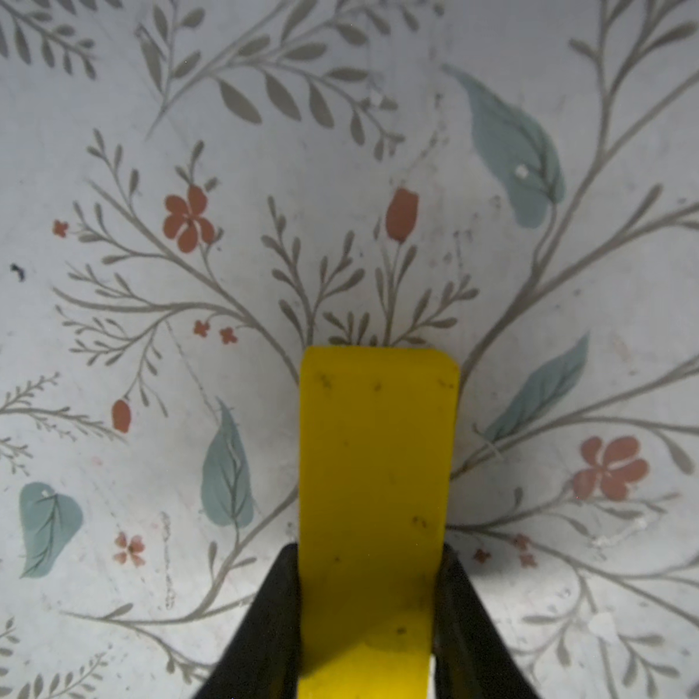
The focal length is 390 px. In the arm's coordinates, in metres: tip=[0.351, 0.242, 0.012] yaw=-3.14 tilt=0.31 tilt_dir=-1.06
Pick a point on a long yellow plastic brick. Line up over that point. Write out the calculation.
Long yellow plastic brick: pixel (378, 399)
Where the gripper would land: (377, 567)
Gap right in the image ≈ 0.003 m
Gap up in the image ≈ 0.045 m
Image right, in the arm's axes = (cos(yaw), sin(yaw)) = (cos(-3.14), sin(-3.14)) = (-1.000, -0.002)
Image up, in the arm's axes = (-sin(yaw), cos(yaw)) = (0.002, -1.000)
Move = gap right · image right + gap up · image up = 0.003 · (-1.000, -0.002) + 0.045 · (0.002, -1.000) = (-0.003, -0.045) m
Target = tip + move = (0.351, 0.242) + (-0.003, -0.045) = (0.348, 0.197) m
Distance to move = √((-0.003)² + (-0.045)²) = 0.045 m
Lined up before the move (within 0.02 m)? 0.045 ≥ 0.02, so no
